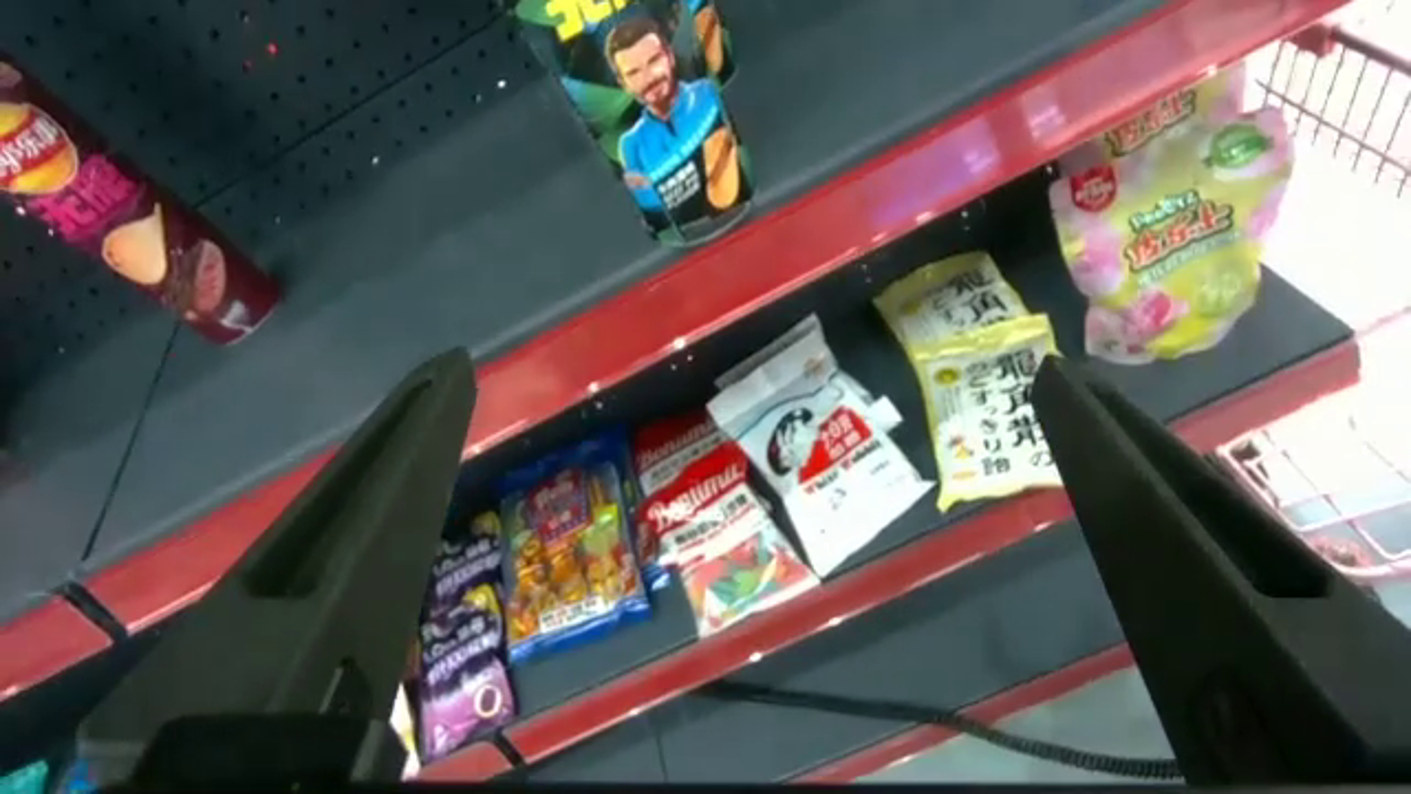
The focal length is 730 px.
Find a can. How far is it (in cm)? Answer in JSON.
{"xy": [71, 186], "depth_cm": 43.4}
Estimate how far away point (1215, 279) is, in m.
0.621
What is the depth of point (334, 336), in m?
0.471
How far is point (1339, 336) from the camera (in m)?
0.635
